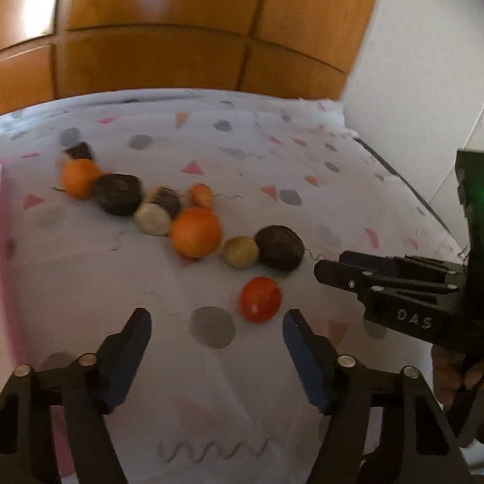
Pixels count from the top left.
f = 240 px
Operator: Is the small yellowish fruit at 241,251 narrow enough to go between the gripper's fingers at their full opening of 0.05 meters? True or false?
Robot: true
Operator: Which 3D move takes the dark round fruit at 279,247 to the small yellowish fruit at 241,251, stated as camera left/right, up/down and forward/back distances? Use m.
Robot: left 0.032 / down 0.003 / back 0.009
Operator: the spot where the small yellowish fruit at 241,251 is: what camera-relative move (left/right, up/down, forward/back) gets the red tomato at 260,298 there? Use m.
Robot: left 0.010 / up 0.030 / forward 0.027
